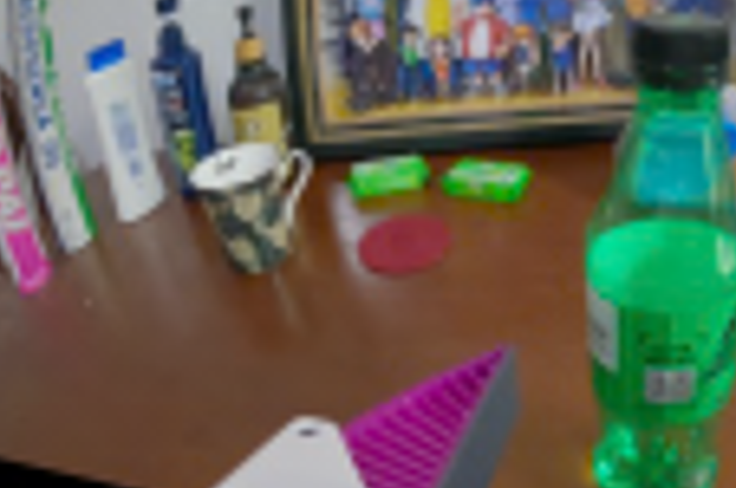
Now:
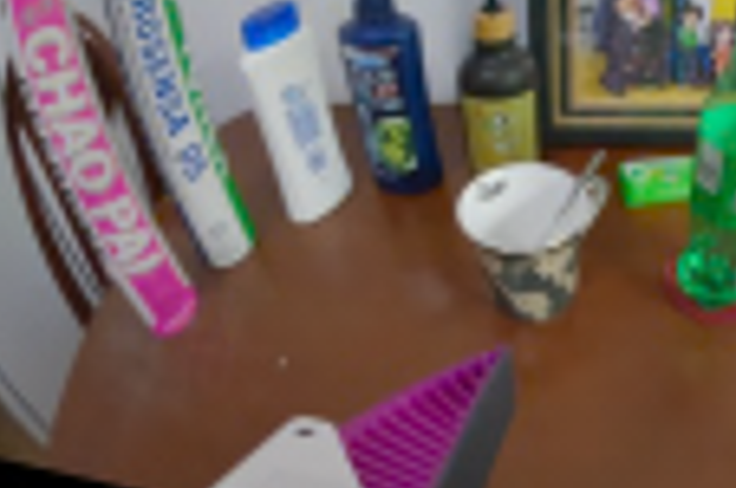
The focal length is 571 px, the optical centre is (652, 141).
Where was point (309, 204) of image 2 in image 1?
[130, 204]
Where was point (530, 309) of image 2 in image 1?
[243, 257]
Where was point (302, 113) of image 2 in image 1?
[124, 126]
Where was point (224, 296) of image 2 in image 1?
[69, 268]
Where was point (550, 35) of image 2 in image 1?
[302, 65]
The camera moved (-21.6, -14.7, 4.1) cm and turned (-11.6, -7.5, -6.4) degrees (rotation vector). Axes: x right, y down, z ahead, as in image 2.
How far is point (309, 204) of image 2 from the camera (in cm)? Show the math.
Same point in image 1: (130, 204)
Lens distortion: too large to triangulate
Depth ~ 47.3 cm
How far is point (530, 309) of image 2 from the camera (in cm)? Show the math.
Same point in image 1: (243, 257)
Lens distortion: too large to triangulate
Depth ~ 40.9 cm
